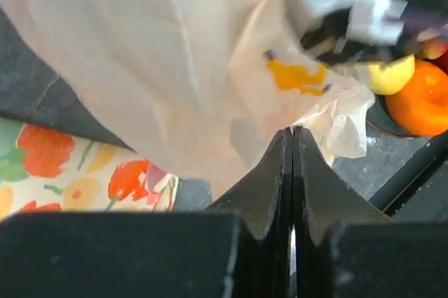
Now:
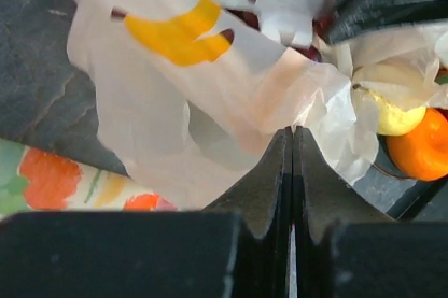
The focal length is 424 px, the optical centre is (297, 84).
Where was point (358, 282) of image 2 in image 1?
on the gripper
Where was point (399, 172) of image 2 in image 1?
[401, 131]
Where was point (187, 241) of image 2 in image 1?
on the gripper
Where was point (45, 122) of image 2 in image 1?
[44, 104]
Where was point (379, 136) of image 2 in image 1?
[378, 97]
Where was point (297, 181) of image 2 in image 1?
on the gripper
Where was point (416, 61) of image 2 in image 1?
hidden
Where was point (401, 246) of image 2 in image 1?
on the gripper
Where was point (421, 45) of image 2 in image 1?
out of view
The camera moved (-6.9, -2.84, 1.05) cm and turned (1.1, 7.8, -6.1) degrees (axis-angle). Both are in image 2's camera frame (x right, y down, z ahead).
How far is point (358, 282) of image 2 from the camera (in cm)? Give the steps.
Match in image 1: it moves with the camera, so can't triangulate
Estimated depth ≈ 3.1 cm
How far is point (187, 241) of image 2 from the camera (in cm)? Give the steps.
Match in image 1: it moves with the camera, so can't triangulate
Estimated depth ≈ 3.2 cm
